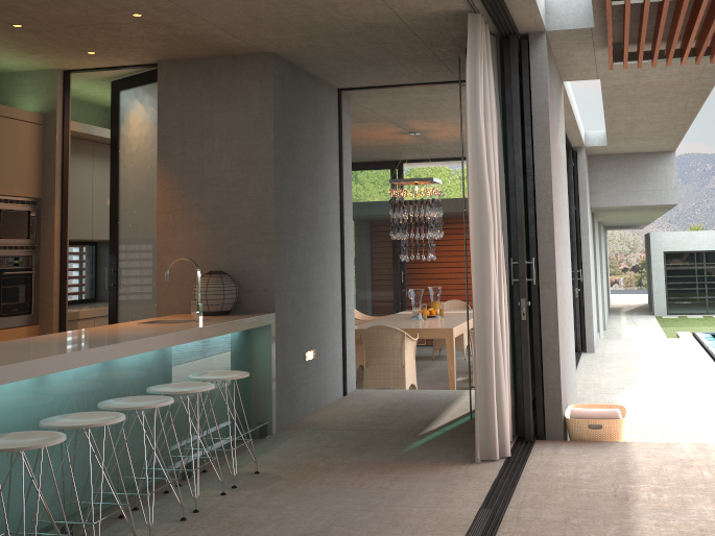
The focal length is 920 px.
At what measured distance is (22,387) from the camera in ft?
15.0

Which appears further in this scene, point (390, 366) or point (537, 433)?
point (390, 366)

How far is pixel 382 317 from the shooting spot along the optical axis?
13.3 metres

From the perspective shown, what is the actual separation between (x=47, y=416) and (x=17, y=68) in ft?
13.2

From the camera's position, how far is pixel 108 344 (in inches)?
197

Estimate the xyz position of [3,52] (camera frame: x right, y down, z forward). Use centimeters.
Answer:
(-273, -166, 712)

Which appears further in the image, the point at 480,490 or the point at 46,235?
the point at 46,235

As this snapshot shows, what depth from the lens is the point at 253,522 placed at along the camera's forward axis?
4.91 meters

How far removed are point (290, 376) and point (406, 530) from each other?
120 inches

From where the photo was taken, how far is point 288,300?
7554 millimetres

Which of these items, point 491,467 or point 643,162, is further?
point 643,162

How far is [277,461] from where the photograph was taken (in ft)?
20.7

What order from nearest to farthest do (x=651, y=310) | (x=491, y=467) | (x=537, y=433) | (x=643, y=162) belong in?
1. (x=491, y=467)
2. (x=537, y=433)
3. (x=643, y=162)
4. (x=651, y=310)

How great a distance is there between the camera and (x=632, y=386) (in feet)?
36.3

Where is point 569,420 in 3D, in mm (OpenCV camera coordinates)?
(1513, 1081, 6700)

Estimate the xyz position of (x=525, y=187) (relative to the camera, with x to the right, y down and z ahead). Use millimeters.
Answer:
(1290, -616, 7012)

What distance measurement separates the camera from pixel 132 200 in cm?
809

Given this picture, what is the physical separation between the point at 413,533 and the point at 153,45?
4.17 metres

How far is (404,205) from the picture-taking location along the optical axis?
12526mm

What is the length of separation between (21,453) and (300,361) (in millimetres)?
4030

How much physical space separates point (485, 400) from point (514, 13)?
259 centimetres

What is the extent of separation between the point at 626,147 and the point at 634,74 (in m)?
6.66

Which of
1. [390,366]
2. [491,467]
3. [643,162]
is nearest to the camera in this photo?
[491,467]
